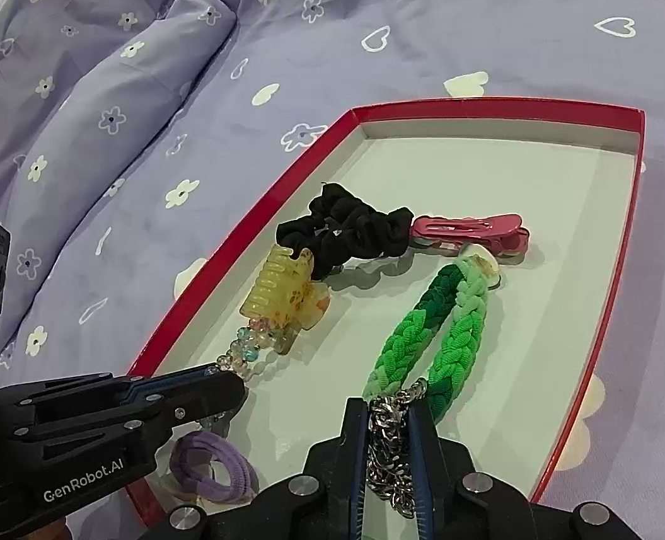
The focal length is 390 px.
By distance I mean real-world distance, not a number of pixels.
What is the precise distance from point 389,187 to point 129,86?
1.665ft

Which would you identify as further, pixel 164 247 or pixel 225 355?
pixel 164 247

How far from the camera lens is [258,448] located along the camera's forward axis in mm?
159

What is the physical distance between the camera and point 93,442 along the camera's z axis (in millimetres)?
101

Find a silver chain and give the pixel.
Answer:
[387,445]

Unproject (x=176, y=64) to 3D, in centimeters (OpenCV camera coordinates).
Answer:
(-26.2, -33.9, 53.7)

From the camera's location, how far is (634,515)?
72 mm

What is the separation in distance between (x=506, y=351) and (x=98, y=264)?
42.0cm

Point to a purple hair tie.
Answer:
(211, 464)

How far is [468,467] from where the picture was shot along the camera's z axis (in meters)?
0.080

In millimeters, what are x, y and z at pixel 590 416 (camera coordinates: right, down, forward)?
(84, 47, 100)

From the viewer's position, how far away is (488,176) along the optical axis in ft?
0.656

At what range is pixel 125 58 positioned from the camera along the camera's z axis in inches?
19.85

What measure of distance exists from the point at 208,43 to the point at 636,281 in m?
0.682

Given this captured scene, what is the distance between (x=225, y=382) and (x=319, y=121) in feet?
0.781

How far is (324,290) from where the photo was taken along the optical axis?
0.197m

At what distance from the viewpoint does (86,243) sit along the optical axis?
0.444 meters

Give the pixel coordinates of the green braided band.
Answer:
(430, 327)

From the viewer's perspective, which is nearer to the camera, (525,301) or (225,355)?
(525,301)

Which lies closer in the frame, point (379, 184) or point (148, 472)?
point (148, 472)
